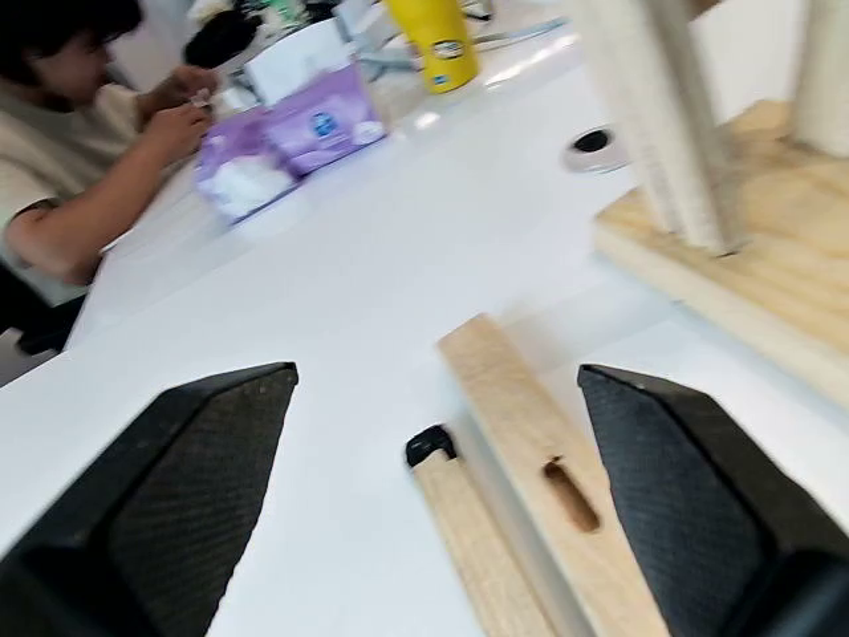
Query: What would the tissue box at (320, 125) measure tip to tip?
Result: 0.116m.
